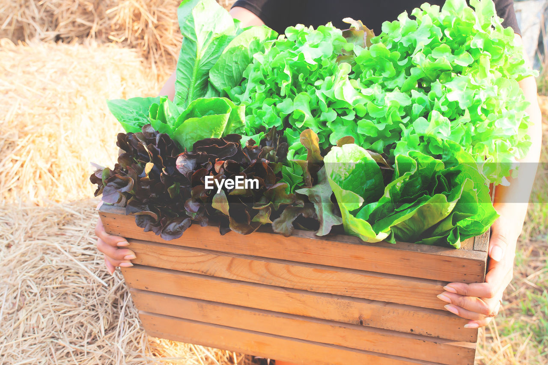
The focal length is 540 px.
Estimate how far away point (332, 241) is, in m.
0.653
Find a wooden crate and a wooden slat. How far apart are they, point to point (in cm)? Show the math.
Wooden crate: at (302, 295), depth: about 71.8 cm
Wooden slat: at (322, 251), depth: about 66.8 cm
Gap across the image: about 6.9 cm
Depth gap = 71.8 - 66.8 = 5.0 cm
Total distance = sqrt(gap across the image^2 + depth gap^2) = sqrt(6.9^2 + 5.0^2) = 8.5 cm
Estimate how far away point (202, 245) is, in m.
0.720
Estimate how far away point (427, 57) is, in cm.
68.0
